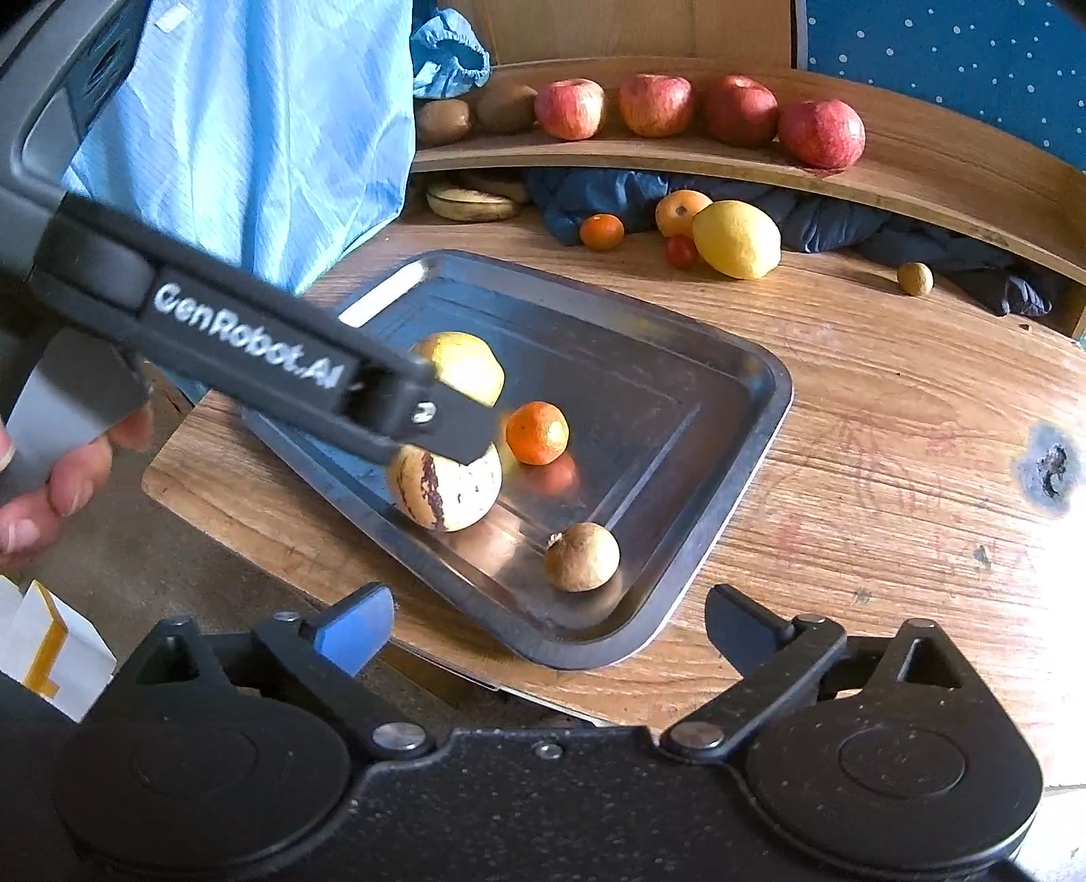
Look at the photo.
(1) If the photo were a map with north at the top, would the yellow pear-shaped fruit near <469, 362> be north of the small brown fruit near <583, 555>?
Solution: yes
(2) Which way should the camera pan to bring the steel tray near <759, 434> to the centre of the view, right or left?
Solution: right
